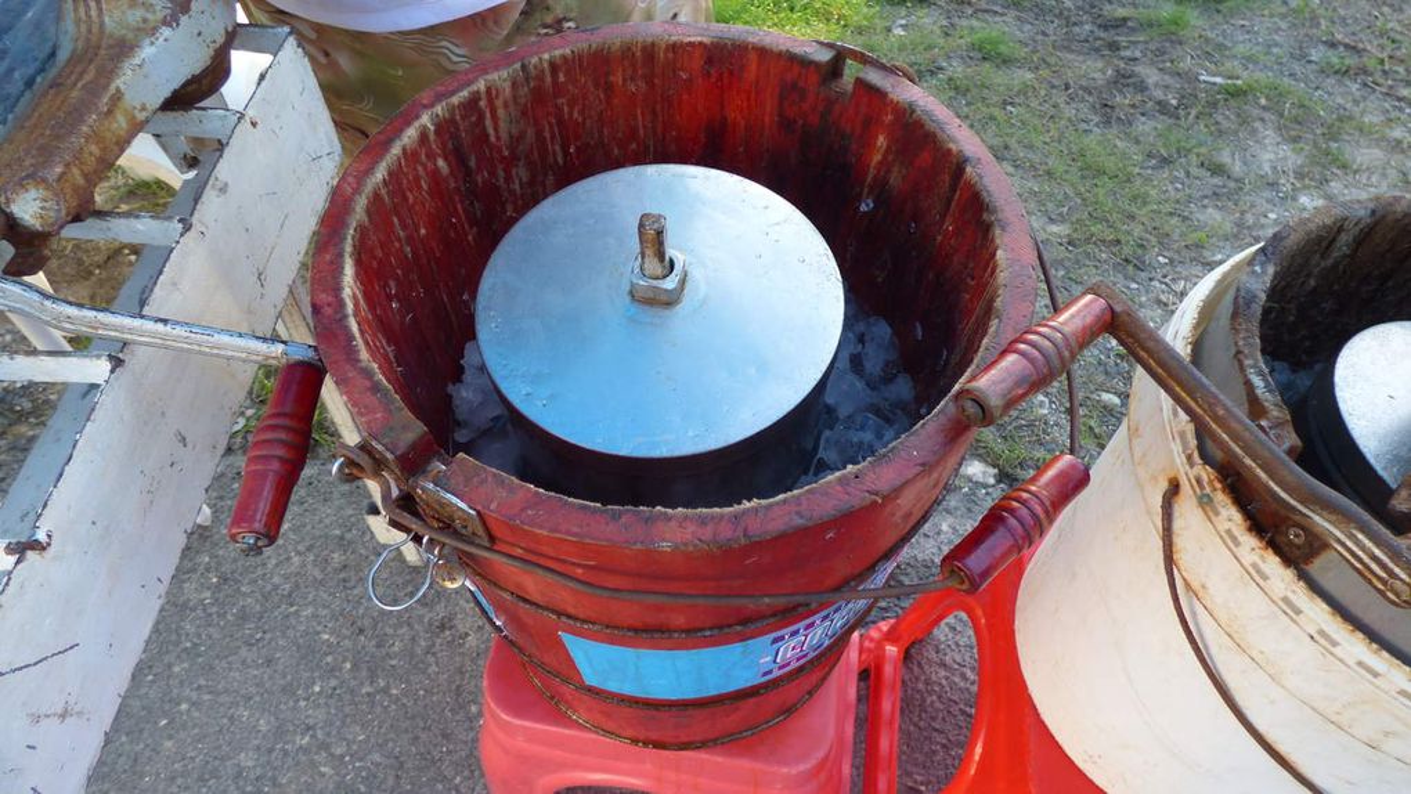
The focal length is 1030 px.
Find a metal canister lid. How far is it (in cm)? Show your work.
Pixel: (659, 311)
Opposite edges: (476, 327), (840, 295)
Size in the image = sqrt((840 - 476)^2 + (327 - 295)^2) = 365 px
Physical size ≈ 21.7 cm
Distance from the camera = focal length * physical size / size in the image = 1030 * 21.7 / 365 = 61.2 cm
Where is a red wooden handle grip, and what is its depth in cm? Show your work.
Pixel: (275, 455)
Opposite edges: (248, 549), (306, 361)
Size in the image = sqrt((306 - 248)^2 + (549 - 361)^2) = 197 px
Physical size ≈ 9.9 cm
Distance from the camera = focal length * physical size / size in the image = 1030 * 9.9 / 197 = 51.8 cm
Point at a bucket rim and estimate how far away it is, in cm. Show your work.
Pixel: (649, 519)
Opposite edges: (316, 339), (1028, 321)
Size in the image = sqrt((1028 - 316)^2 + (339 - 321)^2) = 712 px
Physical size ≈ 33.6 cm
Distance from the camera = focal length * physical size / size in the image = 1030 * 33.6 / 712 = 48.6 cm
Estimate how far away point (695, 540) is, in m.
0.455
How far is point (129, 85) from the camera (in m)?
0.557
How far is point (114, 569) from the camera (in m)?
0.550
